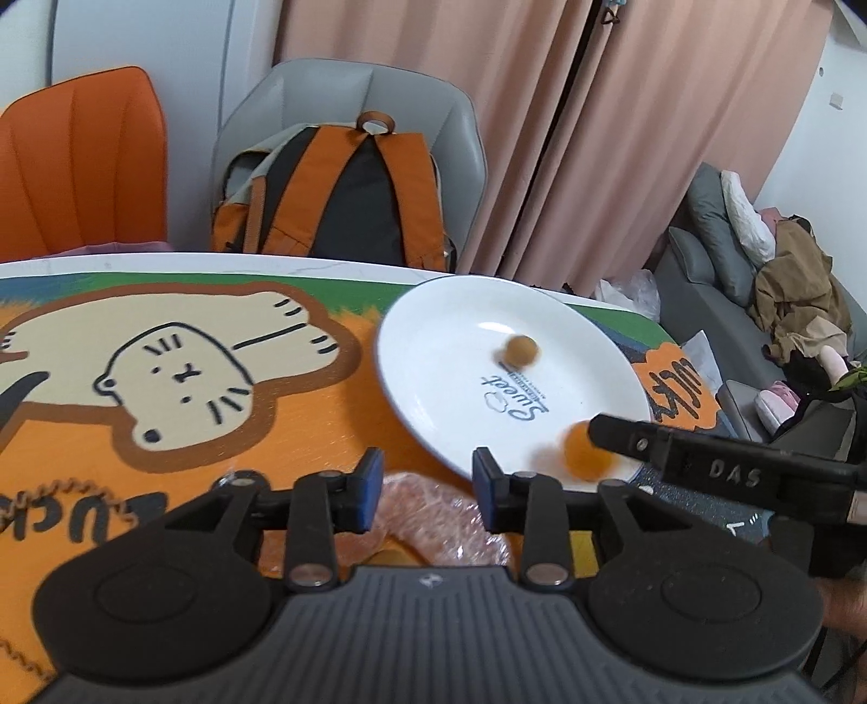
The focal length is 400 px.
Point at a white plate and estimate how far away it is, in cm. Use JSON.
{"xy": [444, 333], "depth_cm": 30.4}
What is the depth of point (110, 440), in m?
0.19
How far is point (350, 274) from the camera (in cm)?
36.0
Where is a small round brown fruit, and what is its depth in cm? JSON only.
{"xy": [522, 350], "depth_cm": 30.9}
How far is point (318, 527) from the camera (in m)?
0.07
